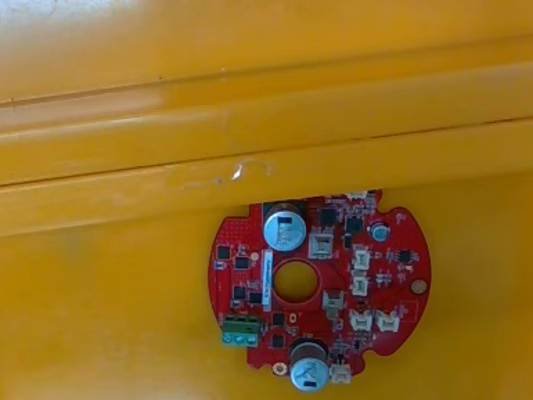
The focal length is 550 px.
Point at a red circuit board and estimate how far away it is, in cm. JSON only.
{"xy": [396, 284], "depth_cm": 22.4}
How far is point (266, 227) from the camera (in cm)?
20.9
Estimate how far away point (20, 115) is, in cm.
19.0
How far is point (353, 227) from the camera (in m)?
0.22
